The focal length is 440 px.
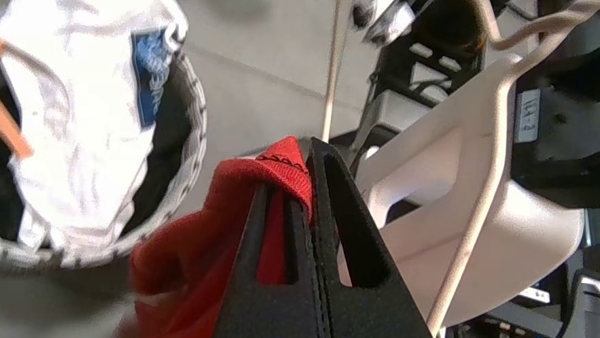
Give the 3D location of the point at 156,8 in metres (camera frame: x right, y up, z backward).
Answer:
(-0.196, 0.220, -0.593)

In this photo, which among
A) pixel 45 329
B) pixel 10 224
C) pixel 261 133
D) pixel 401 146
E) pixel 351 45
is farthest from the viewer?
pixel 351 45

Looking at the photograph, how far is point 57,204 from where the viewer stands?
1.778ft

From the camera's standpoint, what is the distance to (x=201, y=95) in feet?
2.09

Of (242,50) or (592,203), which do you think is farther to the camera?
(242,50)

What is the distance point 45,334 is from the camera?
76.1 centimetres

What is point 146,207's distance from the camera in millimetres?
618

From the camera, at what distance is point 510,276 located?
1.060ft

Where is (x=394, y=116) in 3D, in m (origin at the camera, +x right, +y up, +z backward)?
(0.116, 0.065, -0.563)

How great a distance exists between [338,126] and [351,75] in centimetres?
17.5

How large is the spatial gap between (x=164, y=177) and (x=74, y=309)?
365 mm

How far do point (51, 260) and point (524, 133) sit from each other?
50.3 centimetres

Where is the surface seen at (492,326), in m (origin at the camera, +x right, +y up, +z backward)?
(0.209, -0.172, -0.501)

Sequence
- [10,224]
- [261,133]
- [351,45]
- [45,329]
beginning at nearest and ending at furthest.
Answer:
[10,224] < [45,329] < [261,133] < [351,45]

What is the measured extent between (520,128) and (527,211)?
52mm

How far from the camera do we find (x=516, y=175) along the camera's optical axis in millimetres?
272

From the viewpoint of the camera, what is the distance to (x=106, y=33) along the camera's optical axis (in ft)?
1.92

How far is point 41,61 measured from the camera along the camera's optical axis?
564mm

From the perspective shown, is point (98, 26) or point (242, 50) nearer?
point (98, 26)

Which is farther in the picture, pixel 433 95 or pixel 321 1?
pixel 321 1

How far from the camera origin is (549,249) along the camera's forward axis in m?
0.28

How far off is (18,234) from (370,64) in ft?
3.27

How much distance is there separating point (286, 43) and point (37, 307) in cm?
85.5
